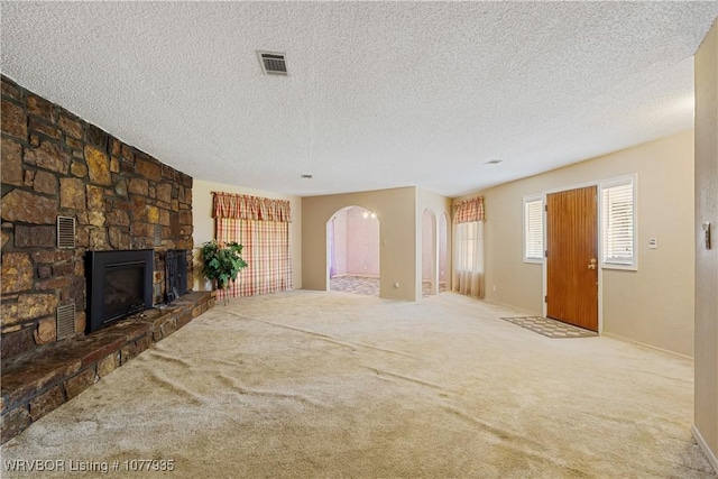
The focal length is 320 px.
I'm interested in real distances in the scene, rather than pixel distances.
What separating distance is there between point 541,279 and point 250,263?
556 cm

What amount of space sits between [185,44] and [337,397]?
8.22 feet

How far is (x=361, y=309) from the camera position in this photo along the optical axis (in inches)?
221

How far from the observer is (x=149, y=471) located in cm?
164

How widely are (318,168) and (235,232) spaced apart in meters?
2.73

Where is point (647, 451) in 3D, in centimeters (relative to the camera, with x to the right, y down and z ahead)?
(163, 120, 181)

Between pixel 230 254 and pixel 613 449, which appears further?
pixel 230 254

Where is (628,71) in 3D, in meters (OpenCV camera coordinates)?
(1.77, -1.10, 2.09)

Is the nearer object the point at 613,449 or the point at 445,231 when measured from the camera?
the point at 613,449

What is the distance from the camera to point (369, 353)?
3.33 m

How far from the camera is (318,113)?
109 inches

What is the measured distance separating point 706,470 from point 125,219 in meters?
5.09

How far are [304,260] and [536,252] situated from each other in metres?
5.08

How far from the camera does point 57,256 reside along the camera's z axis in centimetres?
263

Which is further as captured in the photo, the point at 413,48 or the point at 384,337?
the point at 384,337

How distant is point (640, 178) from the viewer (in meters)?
3.73

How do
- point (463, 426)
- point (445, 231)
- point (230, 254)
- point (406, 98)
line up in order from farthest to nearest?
point (445, 231) → point (230, 254) → point (406, 98) → point (463, 426)

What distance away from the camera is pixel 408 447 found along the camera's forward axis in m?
1.83

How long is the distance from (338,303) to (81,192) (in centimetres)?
417

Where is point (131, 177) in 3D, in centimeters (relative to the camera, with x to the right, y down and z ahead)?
(-269, -73, 378)

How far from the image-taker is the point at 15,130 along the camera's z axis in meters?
2.26

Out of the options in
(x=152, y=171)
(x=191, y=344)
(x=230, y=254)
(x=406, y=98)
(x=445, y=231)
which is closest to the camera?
(x=406, y=98)

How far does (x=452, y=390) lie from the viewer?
2502 mm
